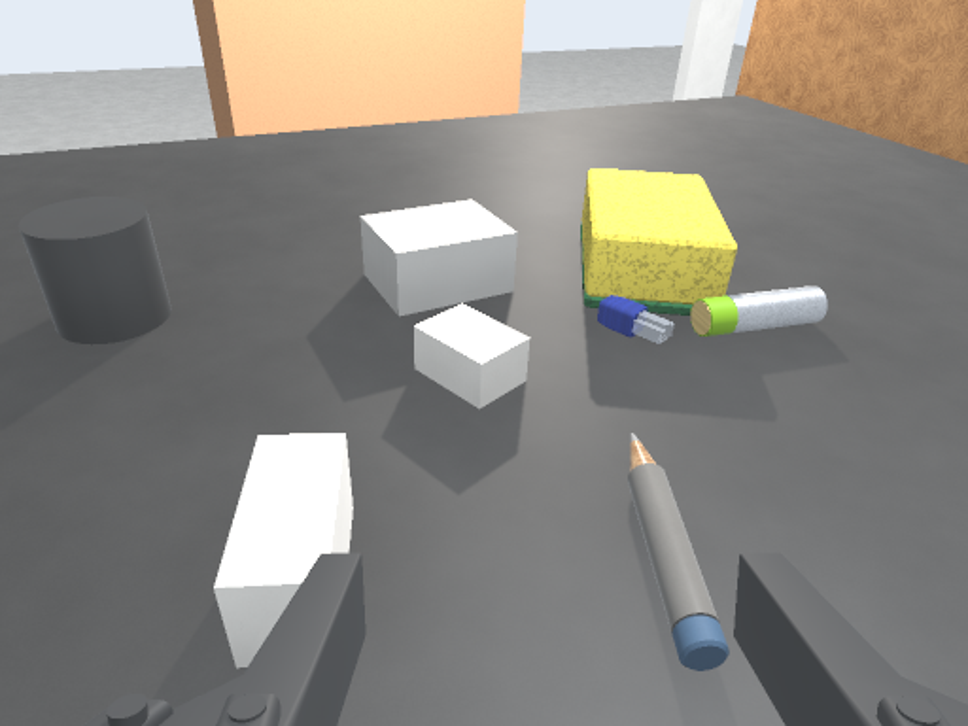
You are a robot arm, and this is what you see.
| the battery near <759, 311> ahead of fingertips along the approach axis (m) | 0.202 |
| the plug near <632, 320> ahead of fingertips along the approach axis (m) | 0.196 |
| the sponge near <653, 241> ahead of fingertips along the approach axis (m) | 0.211 |
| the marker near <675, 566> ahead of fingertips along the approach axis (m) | 0.060 |
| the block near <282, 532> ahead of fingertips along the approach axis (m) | 0.040 |
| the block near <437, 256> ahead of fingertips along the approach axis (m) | 0.209 |
